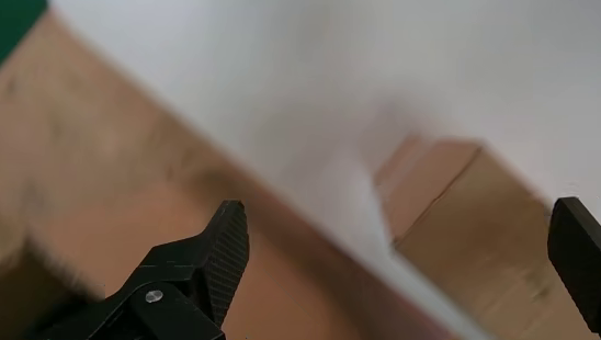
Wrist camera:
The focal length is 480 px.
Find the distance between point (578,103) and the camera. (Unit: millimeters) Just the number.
380
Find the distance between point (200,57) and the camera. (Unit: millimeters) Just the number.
414
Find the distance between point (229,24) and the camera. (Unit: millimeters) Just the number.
409
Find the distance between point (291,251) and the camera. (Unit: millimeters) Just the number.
427
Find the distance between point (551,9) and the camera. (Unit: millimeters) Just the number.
376
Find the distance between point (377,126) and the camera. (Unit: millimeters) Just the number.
400
